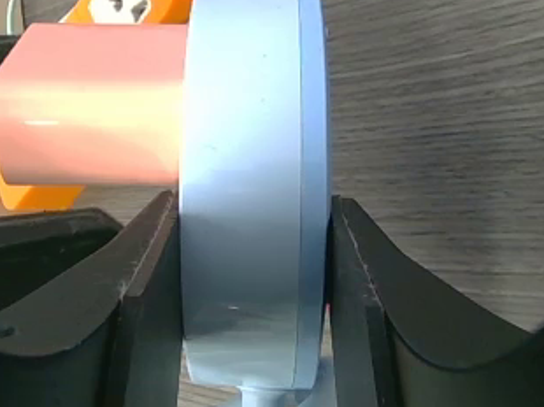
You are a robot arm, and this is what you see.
Question: point (255, 346) further than 2.5 in from cam
Answer yes or no.
Answer: yes

Question: How far is point (93, 225) away from point (172, 151)?
Answer: Best guess: 0.9 in.

Question: Point (257, 216) closer than 9.4 in to the lens? Answer yes or no.
Answer: yes

Question: Are the camera and point (481, 58) separated by more than 20 in? Answer yes or no.
Answer: no

